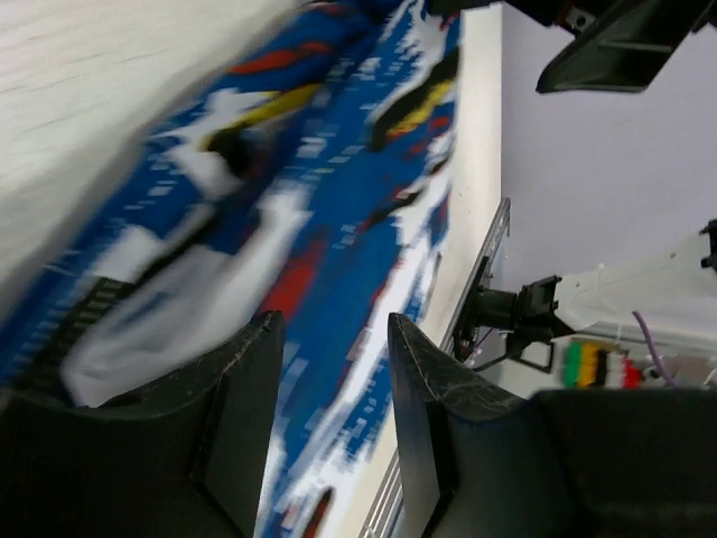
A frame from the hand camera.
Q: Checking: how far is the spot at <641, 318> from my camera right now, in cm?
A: 82.7 cm
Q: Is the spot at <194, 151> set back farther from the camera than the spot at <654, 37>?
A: no
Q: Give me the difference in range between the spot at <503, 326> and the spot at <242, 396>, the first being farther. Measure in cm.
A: 59.2 cm
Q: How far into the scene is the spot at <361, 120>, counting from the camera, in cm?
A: 20.5 cm
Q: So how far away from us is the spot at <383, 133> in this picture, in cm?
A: 22.5 cm
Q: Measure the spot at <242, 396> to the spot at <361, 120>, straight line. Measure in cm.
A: 15.3 cm
